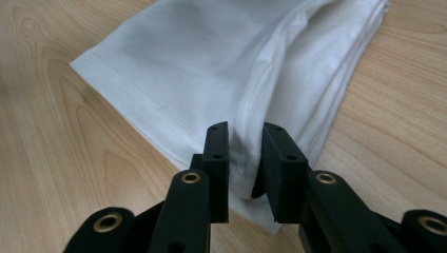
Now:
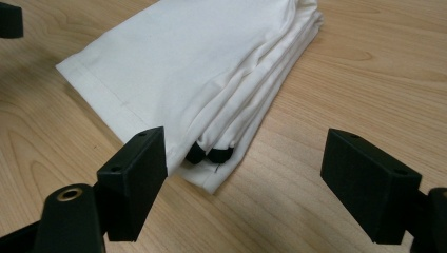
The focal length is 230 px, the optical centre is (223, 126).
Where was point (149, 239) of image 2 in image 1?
hidden
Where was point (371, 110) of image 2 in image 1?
[436, 88]
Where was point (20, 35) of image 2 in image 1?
moved
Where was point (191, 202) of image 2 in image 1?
hidden
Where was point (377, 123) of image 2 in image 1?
[442, 103]
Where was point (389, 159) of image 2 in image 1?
on the gripper
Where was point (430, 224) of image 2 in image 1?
on the gripper
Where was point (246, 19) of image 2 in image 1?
out of view
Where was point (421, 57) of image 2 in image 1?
out of view
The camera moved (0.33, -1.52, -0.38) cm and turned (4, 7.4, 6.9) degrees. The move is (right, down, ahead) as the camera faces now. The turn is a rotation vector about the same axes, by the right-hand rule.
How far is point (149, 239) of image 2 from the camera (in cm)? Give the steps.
Same point in image 1: hidden, so can't triangulate
Estimated depth ≈ 12.6 cm
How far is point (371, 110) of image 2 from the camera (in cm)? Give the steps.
Same point in image 1: (436, 88)
Lens distortion: small
With the camera's turn undone = (436, 88) rotated by (-4, -7.4, -6.9) degrees = (380, 86)
Shift in y = 86 − 110 = -24 px
Pixels from centre = 86 − 126 = -40 px
Depth = (focal length × move down − pixels from centre × move ahead) / shift = (230 × (-1.52) − (-40) × (-0.38)) / (-24) = (-349.6 − 15.2) / (-24) = -364.8 / (-24) = 15.2 cm
